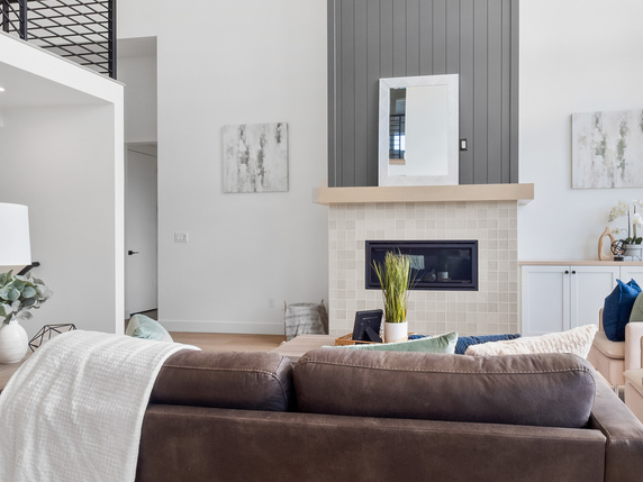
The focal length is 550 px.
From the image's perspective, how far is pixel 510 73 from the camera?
4828 mm

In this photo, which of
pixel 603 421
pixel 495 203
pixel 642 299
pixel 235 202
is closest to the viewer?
pixel 603 421

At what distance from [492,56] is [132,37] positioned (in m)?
4.03

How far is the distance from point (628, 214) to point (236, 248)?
404 centimetres

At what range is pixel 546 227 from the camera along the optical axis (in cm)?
518

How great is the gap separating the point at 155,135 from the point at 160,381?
222 inches

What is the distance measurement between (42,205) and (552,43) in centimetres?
503

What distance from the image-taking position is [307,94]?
5937 mm

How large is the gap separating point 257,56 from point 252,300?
103 inches

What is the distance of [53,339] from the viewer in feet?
5.92

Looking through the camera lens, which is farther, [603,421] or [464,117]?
[464,117]

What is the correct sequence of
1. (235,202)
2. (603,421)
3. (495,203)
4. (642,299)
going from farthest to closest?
(235,202), (495,203), (642,299), (603,421)

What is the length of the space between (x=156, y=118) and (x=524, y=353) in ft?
20.0

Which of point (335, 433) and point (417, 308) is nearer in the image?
point (335, 433)

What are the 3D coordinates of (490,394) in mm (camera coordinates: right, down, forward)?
(438, 397, 1367)

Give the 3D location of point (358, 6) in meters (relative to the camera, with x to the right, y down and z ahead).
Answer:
(0.37, -2.21, 5.25)

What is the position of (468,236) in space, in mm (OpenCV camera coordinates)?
(1344, -41, 4875)

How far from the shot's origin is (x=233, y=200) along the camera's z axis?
6224mm

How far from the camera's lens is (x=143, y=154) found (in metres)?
7.41

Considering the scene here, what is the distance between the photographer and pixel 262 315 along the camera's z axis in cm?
612

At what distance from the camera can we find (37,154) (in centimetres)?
548

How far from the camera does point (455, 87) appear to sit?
4932 millimetres
